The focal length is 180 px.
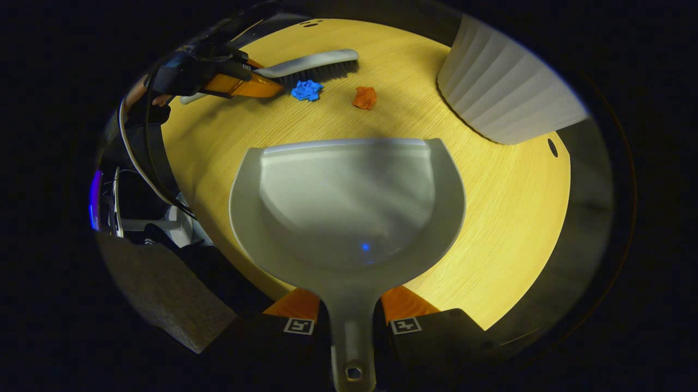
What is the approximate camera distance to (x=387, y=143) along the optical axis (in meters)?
0.165

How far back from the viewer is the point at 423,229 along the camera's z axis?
0.150m

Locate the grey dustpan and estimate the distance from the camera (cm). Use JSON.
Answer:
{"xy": [349, 201], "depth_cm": 16.4}

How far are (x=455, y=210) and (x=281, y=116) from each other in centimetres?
24.9

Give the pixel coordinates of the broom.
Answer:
(313, 63)

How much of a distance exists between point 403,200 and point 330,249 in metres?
0.086

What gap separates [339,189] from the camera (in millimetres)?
166

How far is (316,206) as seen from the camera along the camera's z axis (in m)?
0.164

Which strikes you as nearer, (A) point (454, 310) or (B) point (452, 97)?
(A) point (454, 310)

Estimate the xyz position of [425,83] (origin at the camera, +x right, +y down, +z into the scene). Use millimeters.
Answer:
(122, -213, 201)

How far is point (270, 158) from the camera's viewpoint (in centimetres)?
16.9

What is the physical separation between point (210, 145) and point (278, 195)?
0.196 meters

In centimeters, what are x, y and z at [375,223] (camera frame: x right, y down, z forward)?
(2.4, 2.4, 15.9)

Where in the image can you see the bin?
(507, 92)

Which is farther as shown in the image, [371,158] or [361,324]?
[371,158]

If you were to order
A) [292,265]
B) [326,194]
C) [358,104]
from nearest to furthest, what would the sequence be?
[292,265] → [326,194] → [358,104]

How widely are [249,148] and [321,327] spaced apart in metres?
0.184

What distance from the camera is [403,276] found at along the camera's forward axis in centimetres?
11.1

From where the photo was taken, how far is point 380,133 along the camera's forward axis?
0.200 metres

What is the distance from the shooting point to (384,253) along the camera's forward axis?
0.149 meters
